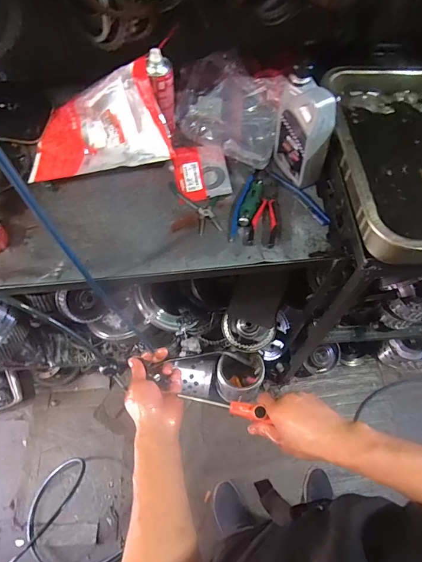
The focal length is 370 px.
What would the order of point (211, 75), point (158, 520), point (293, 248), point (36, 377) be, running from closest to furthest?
point (158, 520)
point (293, 248)
point (211, 75)
point (36, 377)

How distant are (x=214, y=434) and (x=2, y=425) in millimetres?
771

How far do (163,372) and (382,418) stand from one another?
1.092 meters

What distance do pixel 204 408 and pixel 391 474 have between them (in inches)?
38.81

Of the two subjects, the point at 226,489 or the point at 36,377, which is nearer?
the point at 226,489

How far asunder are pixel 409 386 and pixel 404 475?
113.1 cm

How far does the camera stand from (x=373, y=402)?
4.393 feet

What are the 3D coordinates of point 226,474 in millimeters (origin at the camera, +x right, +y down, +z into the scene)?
(53, 681, 1262)

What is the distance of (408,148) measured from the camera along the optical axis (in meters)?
0.787

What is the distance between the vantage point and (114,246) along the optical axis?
77.2cm

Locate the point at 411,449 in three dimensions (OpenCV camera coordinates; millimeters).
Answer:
(228, 192, 403)

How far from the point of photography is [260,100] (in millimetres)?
945

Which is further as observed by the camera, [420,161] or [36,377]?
[36,377]

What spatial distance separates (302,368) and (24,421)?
1.055 meters

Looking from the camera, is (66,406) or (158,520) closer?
(158,520)

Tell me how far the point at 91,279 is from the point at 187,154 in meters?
0.389

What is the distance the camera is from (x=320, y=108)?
690 mm

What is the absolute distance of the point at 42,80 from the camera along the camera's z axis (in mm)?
1058

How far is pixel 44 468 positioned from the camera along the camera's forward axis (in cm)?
129.3

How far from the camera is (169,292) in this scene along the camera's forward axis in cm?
101.3

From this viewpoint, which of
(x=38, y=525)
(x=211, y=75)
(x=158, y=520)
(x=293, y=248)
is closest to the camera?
(x=158, y=520)

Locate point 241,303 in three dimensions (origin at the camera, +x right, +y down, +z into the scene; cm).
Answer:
(8.2, 6.1, 98.7)

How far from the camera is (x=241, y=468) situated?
127.2 cm
